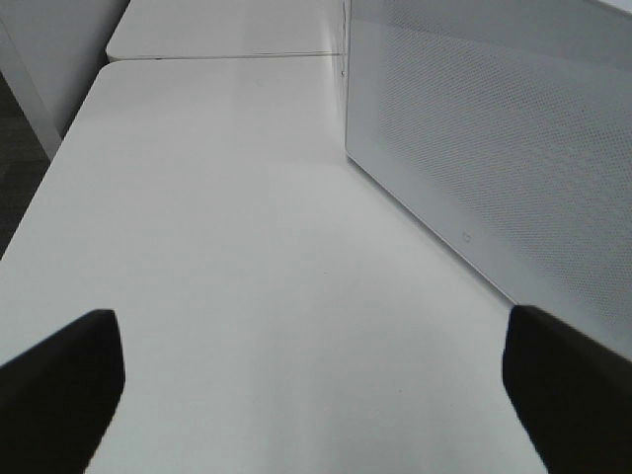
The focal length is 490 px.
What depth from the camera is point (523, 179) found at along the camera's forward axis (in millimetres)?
304

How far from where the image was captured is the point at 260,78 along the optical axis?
58.2 cm

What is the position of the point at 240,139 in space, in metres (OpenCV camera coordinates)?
(-0.077, -0.079, 0.509)

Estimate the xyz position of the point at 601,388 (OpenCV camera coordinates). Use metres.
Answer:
(0.050, 0.030, 0.086)

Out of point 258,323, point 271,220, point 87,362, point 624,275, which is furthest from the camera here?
point 271,220

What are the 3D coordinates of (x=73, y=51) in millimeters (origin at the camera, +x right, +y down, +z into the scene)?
(-300, -204, 614)

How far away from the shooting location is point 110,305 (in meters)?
0.378

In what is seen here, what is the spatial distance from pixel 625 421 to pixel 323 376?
0.268 meters

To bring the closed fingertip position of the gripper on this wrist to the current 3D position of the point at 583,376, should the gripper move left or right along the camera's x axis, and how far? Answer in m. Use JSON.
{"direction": "right", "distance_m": 0.050}

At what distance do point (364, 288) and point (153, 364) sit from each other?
6.41 inches

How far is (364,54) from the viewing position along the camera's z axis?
1.257ft

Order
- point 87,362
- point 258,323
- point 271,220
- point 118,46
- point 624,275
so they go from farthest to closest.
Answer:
point 118,46, point 271,220, point 258,323, point 624,275, point 87,362

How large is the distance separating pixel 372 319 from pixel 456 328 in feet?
0.197

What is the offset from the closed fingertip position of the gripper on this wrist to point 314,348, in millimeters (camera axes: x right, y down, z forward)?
(0, 62, 226)

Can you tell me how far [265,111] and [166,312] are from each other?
0.852ft

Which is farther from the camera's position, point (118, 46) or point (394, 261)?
point (118, 46)

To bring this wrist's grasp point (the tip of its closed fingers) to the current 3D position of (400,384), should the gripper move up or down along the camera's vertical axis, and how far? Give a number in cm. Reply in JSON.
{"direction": "down", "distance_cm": 8.1}

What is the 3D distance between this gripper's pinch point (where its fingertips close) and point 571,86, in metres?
0.209

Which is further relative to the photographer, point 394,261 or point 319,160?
point 319,160

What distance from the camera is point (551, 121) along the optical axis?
270mm

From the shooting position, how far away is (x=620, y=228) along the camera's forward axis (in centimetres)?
26.1

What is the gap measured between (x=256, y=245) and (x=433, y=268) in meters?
0.147

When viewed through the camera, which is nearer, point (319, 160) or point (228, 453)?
point (228, 453)

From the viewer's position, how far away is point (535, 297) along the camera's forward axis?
34.4 cm

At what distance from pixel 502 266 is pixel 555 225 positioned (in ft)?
0.246

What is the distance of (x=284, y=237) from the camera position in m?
0.418

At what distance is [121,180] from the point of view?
47.6 cm
